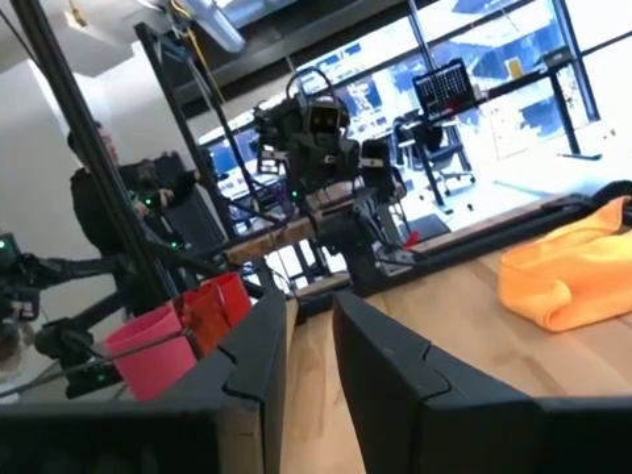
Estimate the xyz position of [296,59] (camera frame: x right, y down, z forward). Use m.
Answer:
(-0.205, -1.833, 4.409)

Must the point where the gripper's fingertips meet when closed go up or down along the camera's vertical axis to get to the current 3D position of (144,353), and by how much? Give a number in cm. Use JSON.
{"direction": "down", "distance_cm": 9.3}

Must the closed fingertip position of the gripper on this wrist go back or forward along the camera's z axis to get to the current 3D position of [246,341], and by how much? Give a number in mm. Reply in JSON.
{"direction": "back", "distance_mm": 35}

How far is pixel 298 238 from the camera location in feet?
6.050

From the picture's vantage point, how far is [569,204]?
75.4 centimetres

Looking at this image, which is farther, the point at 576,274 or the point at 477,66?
the point at 477,66

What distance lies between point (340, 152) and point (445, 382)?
1.732 feet

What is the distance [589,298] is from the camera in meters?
0.481

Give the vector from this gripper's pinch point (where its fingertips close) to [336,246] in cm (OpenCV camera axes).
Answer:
(3.3, -0.2, 64.1)

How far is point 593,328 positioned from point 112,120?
16.270 ft

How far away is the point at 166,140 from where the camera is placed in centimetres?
456.0

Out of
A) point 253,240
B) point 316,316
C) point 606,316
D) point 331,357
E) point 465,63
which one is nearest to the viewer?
point 606,316

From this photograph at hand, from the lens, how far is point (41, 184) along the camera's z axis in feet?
12.781

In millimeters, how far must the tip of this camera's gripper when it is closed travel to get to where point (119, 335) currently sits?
393

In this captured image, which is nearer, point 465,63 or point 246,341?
point 246,341

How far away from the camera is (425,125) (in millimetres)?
4415

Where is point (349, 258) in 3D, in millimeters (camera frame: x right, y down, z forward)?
(56, 38, 756)

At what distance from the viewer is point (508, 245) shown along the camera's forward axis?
2.422ft

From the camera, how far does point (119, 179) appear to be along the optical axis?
708 mm

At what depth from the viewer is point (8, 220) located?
394.9 cm

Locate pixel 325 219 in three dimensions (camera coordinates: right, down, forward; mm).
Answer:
(15, -31, 734)

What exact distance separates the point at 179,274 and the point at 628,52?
5.174 m

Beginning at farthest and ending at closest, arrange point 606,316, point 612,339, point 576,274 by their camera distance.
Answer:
point 576,274, point 606,316, point 612,339

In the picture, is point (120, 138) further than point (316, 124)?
Yes

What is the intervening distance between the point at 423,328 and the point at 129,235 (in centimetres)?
49.6

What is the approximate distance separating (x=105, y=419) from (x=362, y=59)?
472.3 cm

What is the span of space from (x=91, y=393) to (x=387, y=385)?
0.924 m
